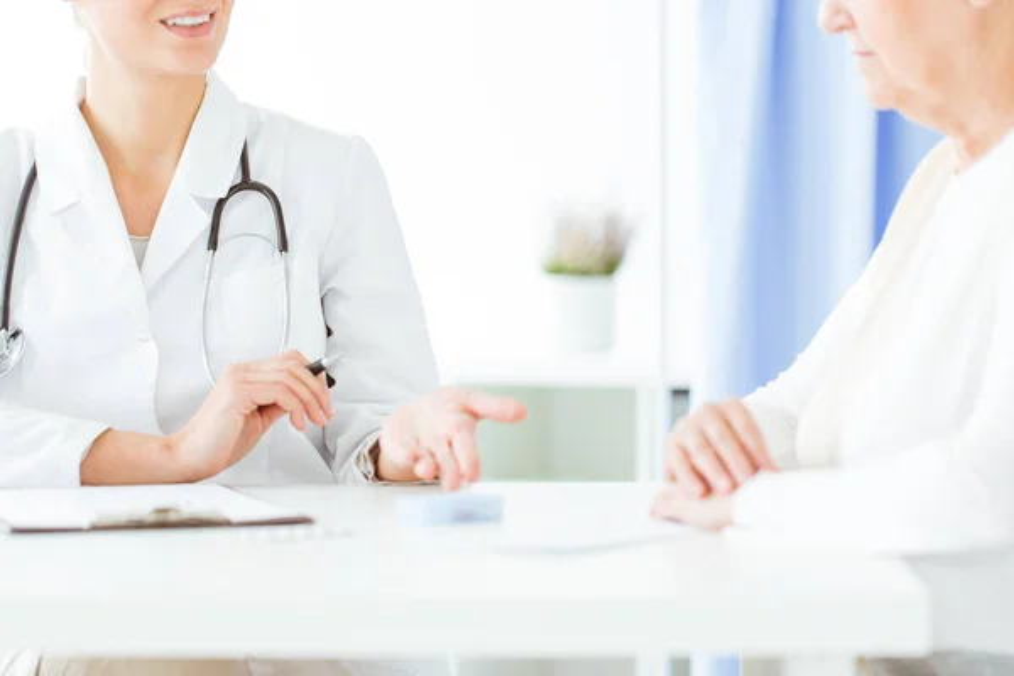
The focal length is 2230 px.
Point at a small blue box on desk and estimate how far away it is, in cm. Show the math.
Location: (448, 509)
Opposite edges: (396, 511), (502, 507)
Apparent size = sqrt((502 - 396)^2 + (511 - 507)^2) = 106 px
Actual size ≈ 9.2 cm
Distance from the camera = focal length * actual size / apparent size = 2230 * 9.2 / 106 = 193.5 cm
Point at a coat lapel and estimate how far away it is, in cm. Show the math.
Location: (85, 201)
Opposite edges: (53, 117), (146, 323)
Apparent size = sqrt((146 - 53)^2 + (323 - 117)^2) = 226 px
Actual size ≈ 24.8 cm
Distance from the camera = focal length * actual size / apparent size = 2230 * 24.8 / 226 = 244.7 cm
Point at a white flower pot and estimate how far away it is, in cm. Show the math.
Location: (582, 313)
Opposite edges: (578, 276), (585, 350)
Apparent size = sqrt((585 - 578)^2 + (350 - 276)^2) = 74 px
Actual size ≈ 11.8 cm
Distance from the camera = focal length * actual size / apparent size = 2230 * 11.8 / 74 = 355.6 cm
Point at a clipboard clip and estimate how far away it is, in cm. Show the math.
Location: (159, 519)
Opposite edges: (92, 523), (228, 519)
Apparent size = sqrt((228 - 92)^2 + (523 - 519)^2) = 136 px
Actual size ≈ 11.7 cm
Distance from the camera = focal length * actual size / apparent size = 2230 * 11.7 / 136 = 191.8 cm
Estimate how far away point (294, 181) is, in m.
2.515
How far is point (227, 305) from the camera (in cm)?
243.8
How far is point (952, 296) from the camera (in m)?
1.910
